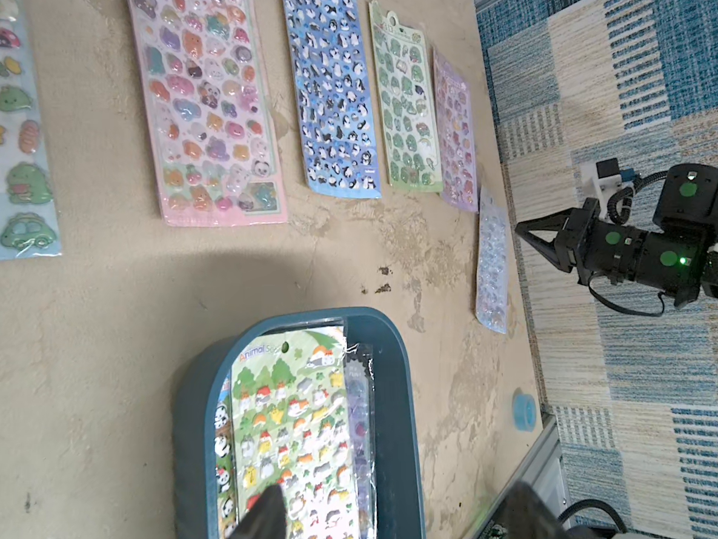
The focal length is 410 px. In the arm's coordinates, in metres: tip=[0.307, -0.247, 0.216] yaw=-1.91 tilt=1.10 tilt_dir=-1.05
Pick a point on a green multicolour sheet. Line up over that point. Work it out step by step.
Green multicolour sheet: pixel (303, 450)
Where the gripper would land: (106, 440)
Offset right in the picture ≈ 0.117 m
Offset up in the picture ≈ -0.015 m
Picture right, in the arm's axes = (cos(yaw), sin(yaw)) = (cos(-1.91), sin(-1.91)) = (-0.333, -0.943)
Picture up, in the arm's axes = (-sin(yaw), cos(yaw)) = (0.943, -0.333)
Move = offset right * picture right + offset up * picture up = 0.117 * (-0.333, -0.943) + (-0.015) * (0.943, -0.333) = (-0.053, -0.105) m
Target = tip + move = (0.307, -0.247) + (-0.053, -0.105) = (0.254, -0.352) m
Length of the move = sqrt((-0.053)^2 + (-0.105)^2) = 0.118 m
Lined up already (within 0.02 m)? 0.118 >= 0.02, so no
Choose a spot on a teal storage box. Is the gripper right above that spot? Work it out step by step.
Teal storage box: pixel (398, 419)
Where the gripper would land: (106, 440)
Offset right in the picture ≈ 0.179 m
Offset up in the picture ≈ 0.003 m
Picture right, in the arm's axes = (cos(yaw), sin(yaw)) = (cos(-1.91), sin(-1.91)) = (-0.333, -0.943)
Picture up, in the arm's axes = (-sin(yaw), cos(yaw)) = (0.943, -0.333)
Move = offset right * picture right + offset up * picture up = 0.179 * (-0.333, -0.943) + 0.003 * (0.943, -0.333) = (-0.057, -0.170) m
Target = tip + move = (0.307, -0.247) + (-0.057, -0.170) = (0.250, -0.417) m
Length of the move = sqrt((-0.057)^2 + (-0.170)^2) = 0.179 m
Lined up (within 0.02 m)? 0.179 >= 0.02, so no
